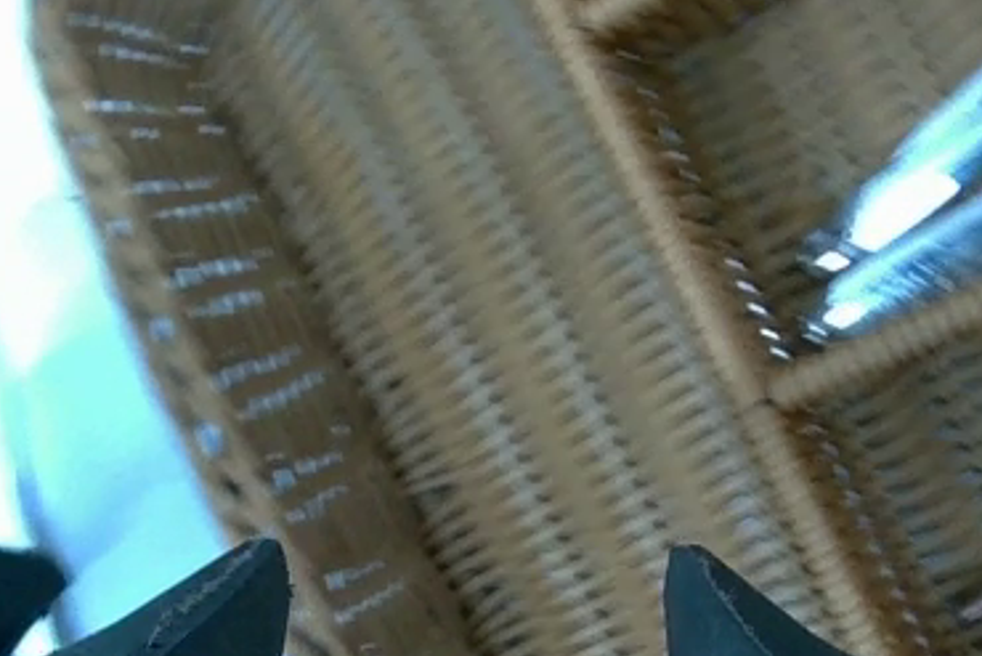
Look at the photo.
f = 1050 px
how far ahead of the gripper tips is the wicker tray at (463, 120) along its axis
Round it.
About 16 cm, forward only.
